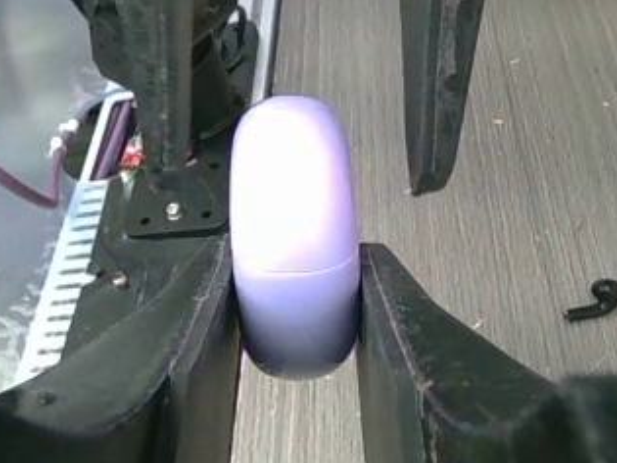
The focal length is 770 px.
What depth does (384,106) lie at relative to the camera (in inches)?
19.88

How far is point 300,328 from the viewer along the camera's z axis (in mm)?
119

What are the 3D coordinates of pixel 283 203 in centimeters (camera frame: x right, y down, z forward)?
(-0.4, -0.4, 11.8)

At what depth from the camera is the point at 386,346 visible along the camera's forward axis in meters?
0.094

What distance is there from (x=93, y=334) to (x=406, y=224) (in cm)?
18.8

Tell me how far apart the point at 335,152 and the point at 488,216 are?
12.83 inches

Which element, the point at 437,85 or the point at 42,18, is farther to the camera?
the point at 42,18

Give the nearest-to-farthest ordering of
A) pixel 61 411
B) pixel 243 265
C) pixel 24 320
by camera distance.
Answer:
pixel 61 411 < pixel 243 265 < pixel 24 320

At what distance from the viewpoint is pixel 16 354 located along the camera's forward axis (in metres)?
0.447

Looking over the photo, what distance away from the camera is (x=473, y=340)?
0.313ft

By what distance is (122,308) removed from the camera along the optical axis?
1.465 ft

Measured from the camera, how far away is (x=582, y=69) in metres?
0.486

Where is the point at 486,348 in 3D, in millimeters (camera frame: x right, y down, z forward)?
(21, 14, 92)

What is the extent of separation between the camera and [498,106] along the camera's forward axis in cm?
48.2

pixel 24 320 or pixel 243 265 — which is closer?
pixel 243 265

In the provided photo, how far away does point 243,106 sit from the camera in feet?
1.699

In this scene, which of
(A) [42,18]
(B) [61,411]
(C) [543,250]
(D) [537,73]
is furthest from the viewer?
(A) [42,18]

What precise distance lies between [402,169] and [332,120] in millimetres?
347

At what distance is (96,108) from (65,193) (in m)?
0.080

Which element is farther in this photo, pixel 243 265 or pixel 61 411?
pixel 243 265

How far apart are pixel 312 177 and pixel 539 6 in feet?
1.530

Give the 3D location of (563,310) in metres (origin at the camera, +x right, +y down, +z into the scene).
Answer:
(0.128, 0.039, 0.390)

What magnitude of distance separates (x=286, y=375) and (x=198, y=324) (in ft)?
0.100
